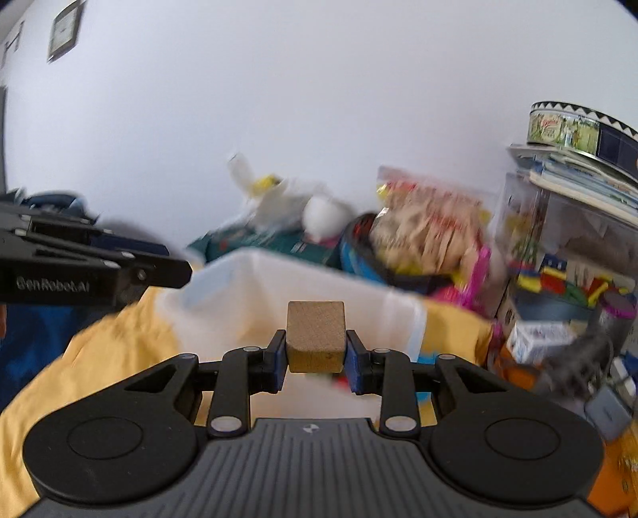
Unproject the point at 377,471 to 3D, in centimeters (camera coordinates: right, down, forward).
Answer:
(1.0, 3.4, 4.0)

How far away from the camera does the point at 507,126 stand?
0.49 metres

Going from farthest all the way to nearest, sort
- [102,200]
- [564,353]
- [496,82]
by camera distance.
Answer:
[102,200] → [496,82] → [564,353]

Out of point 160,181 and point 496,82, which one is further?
point 160,181

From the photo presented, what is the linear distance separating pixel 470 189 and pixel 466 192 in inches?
0.53

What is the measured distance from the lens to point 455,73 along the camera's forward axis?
479 millimetres

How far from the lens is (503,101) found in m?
0.47

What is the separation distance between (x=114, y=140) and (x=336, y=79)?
0.77 m

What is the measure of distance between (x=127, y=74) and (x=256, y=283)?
863mm

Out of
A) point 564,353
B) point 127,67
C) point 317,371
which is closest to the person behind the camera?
point 317,371

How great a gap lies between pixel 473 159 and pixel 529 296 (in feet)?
1.07

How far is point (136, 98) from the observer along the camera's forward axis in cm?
68.8

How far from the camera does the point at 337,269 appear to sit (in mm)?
566

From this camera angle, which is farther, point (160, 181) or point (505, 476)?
point (160, 181)

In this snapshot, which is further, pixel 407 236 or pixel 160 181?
pixel 160 181

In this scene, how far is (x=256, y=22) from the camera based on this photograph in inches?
20.93

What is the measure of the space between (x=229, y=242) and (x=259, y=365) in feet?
1.67

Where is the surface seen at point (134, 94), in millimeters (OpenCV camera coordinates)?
(-567, -545, 684)

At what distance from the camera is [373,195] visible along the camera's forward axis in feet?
2.13

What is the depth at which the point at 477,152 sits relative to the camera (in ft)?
1.76

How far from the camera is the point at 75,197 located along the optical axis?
62.7 cm

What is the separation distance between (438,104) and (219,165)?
0.56m

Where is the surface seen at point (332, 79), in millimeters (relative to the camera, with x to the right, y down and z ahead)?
(37, -419, 563)
